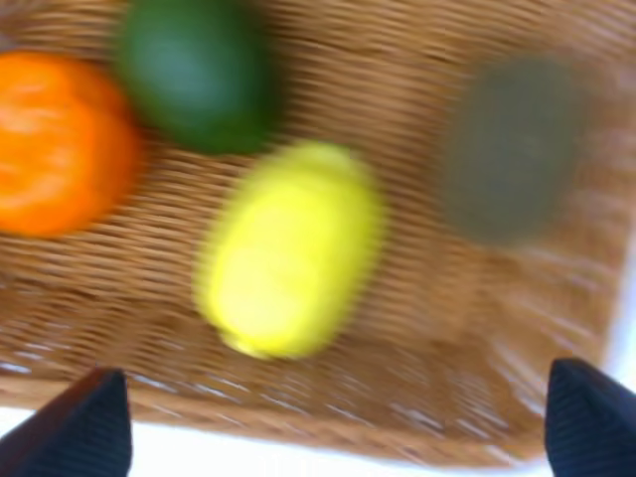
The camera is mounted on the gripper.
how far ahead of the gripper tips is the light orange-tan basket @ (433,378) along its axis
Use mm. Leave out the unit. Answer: 116
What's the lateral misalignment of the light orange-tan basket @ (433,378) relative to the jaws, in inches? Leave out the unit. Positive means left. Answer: -1.8
